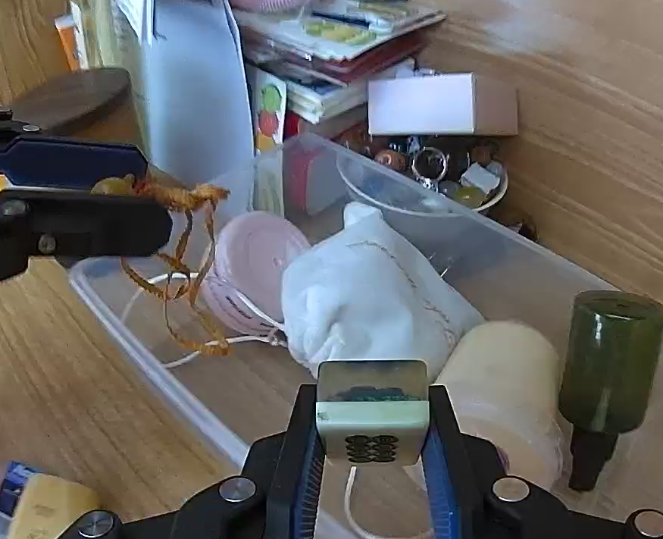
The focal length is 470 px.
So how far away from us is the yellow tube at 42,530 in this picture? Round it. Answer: 15 centimeters
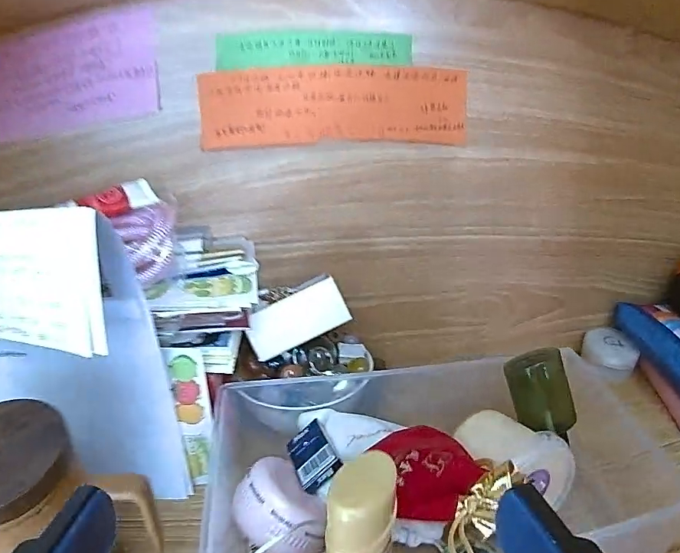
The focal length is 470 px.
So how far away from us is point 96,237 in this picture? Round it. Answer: 20 centimeters
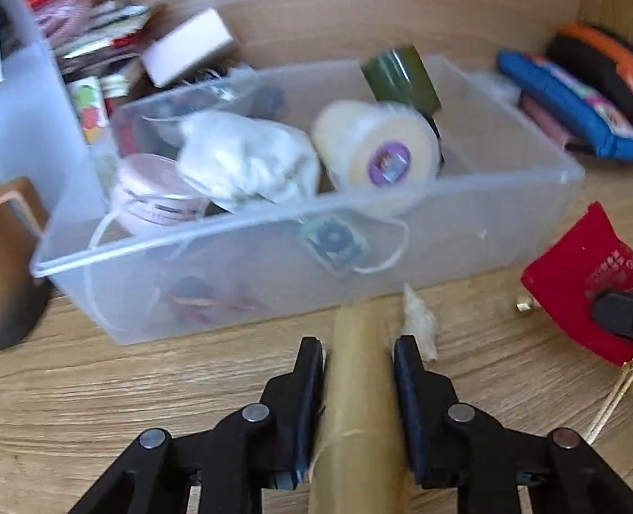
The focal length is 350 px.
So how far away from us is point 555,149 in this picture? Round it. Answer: 14 centimeters
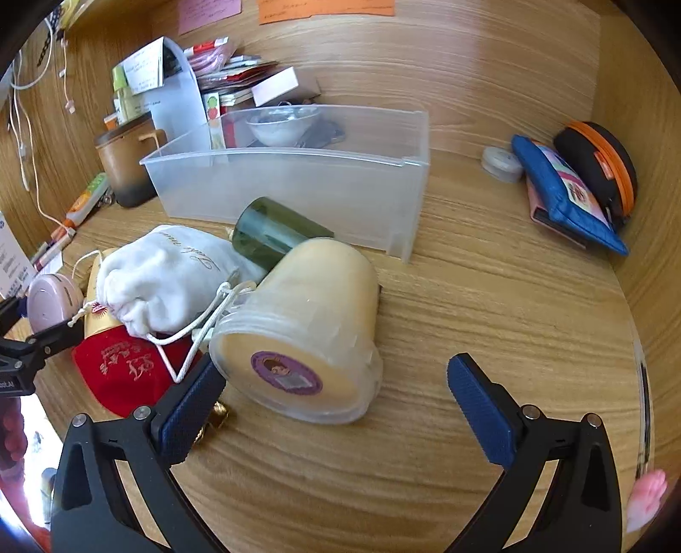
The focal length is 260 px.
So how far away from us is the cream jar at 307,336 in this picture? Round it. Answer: 7 centimeters
